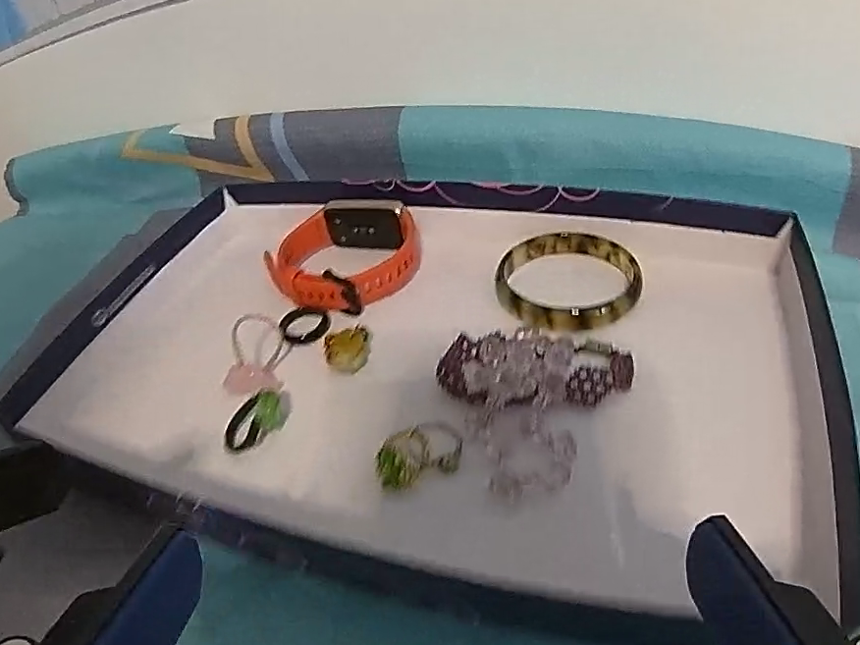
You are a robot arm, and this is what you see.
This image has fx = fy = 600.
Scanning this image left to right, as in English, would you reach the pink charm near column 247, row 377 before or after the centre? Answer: Before
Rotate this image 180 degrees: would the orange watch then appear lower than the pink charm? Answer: Yes
